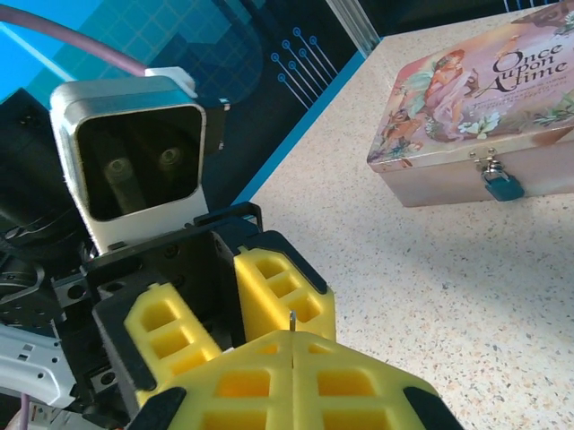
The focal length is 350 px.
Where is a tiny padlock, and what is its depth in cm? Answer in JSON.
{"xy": [500, 184], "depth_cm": 32.8}
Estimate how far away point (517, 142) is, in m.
0.29
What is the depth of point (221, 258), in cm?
15.3
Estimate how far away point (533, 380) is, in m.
0.26
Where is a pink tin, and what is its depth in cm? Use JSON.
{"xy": [477, 124], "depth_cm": 32.4}
